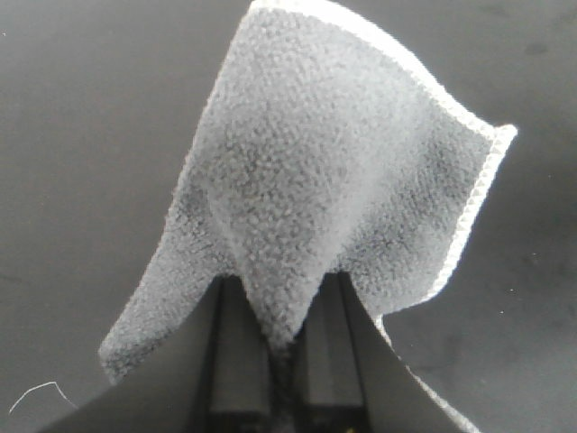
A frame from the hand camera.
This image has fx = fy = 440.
Not the pixel distance, the real one: how far is the spot at pixel (69, 350) from the spot at pixel (52, 253)?
Answer:
Around 8.5 centimetres.
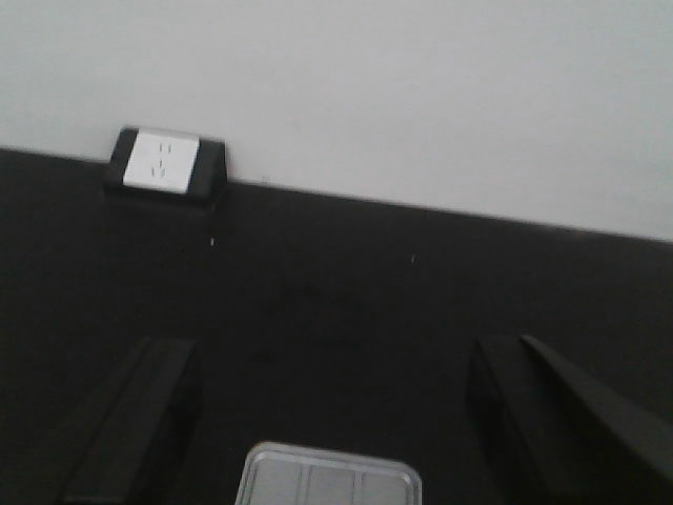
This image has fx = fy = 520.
Not the pixel distance, the real one: how far is the spot at pixel (638, 119) from the spot at pixel (400, 67)?
Answer:
Around 31.3 centimetres.
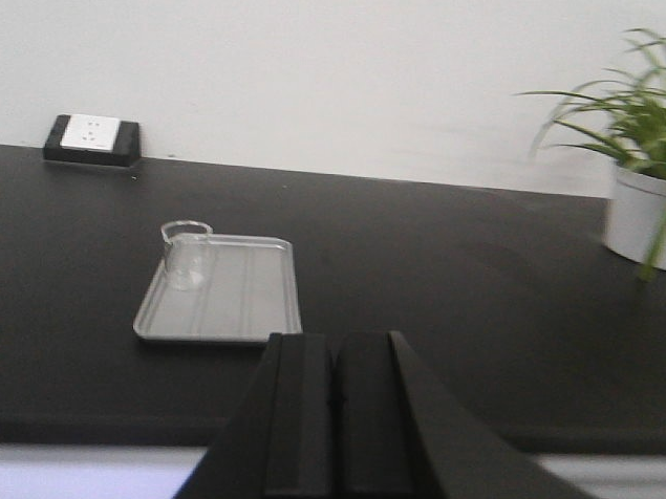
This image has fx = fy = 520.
Not the pixel distance, the real one: how far is the spot at pixel (276, 187) from the spot at pixel (251, 305)?
Answer:
Around 45.1 centimetres.
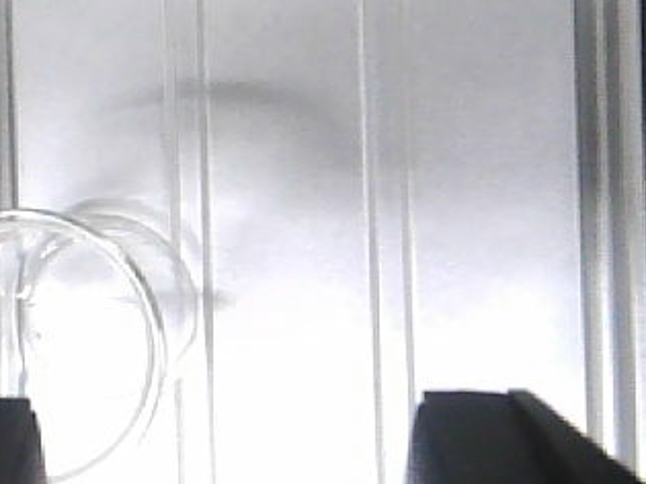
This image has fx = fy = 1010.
Not the pixel distance, the real one: how far is the spot at pixel (491, 160) from the spot at pixel (411, 243)?
Answer:
Around 2.5 centimetres.
